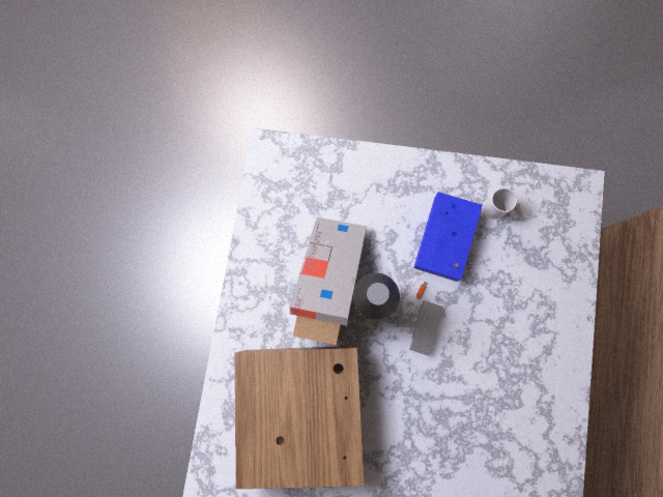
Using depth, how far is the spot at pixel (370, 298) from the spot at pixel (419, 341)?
20.8 cm
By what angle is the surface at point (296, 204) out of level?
0°
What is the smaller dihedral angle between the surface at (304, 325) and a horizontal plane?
0°
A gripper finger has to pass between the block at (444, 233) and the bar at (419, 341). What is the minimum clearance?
5.0 cm
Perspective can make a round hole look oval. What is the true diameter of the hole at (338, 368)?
1.7 cm
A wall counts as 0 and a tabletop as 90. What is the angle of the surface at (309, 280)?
59°
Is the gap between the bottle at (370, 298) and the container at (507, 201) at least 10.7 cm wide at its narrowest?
Yep
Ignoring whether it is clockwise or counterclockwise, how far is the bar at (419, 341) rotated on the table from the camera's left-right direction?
72°
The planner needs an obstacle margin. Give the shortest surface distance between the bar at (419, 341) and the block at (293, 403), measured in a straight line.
8.9 cm
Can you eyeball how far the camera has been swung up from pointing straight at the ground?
10°
